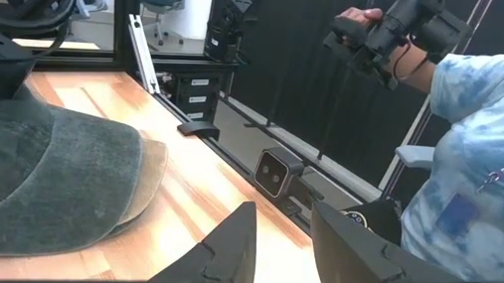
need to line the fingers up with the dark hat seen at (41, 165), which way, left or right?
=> Left, I think.
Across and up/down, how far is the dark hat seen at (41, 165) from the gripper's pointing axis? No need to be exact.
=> Go 0.18m left and 0.03m down.
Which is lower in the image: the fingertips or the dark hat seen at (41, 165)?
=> In the image, the fingertips appear lower than the dark hat seen at (41, 165).
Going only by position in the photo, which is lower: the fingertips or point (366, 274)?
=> Point (366, 274) is lower in the photo.
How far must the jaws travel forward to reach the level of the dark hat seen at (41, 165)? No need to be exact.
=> 0.13m more.
